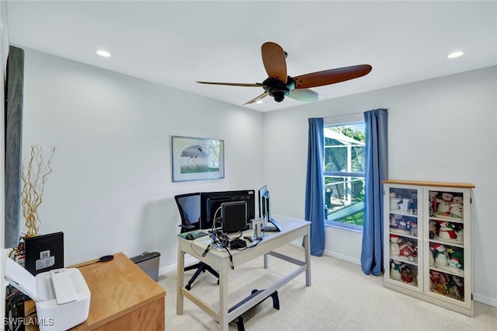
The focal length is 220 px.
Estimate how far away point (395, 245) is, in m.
2.701
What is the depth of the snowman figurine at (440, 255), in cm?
239.6
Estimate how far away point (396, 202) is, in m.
2.729
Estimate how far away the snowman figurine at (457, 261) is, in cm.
231.1
